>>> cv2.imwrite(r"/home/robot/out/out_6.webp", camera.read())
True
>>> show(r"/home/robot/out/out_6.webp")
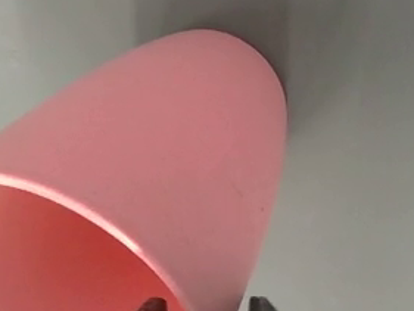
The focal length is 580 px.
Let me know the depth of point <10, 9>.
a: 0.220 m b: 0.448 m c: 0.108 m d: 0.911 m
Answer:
a
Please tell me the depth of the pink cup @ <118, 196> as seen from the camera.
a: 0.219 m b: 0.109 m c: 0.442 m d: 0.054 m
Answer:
b
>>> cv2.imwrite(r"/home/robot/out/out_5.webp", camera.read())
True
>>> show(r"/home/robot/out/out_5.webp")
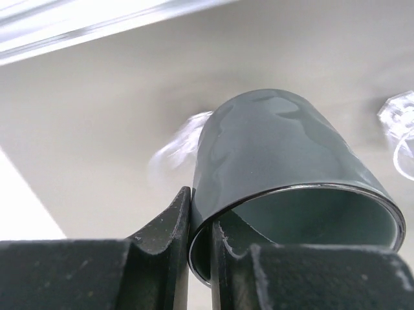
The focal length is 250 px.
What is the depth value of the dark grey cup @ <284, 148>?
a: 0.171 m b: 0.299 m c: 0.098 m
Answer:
c
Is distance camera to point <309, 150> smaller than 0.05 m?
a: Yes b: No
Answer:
b
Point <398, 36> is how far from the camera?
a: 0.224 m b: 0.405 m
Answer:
a
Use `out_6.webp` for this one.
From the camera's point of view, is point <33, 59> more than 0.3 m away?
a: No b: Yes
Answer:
a
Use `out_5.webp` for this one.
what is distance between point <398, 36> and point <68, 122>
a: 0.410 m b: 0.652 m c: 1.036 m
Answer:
a
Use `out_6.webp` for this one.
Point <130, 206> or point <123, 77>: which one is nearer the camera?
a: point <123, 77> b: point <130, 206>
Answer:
b
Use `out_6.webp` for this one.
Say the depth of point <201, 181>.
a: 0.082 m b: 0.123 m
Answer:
b
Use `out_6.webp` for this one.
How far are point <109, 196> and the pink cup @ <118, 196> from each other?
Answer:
0.002 m
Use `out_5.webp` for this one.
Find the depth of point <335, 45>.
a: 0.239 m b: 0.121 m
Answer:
a
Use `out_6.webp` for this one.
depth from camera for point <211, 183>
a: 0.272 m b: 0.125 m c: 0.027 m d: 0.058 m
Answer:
b
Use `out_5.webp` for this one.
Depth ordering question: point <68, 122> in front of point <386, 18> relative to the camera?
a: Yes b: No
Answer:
b
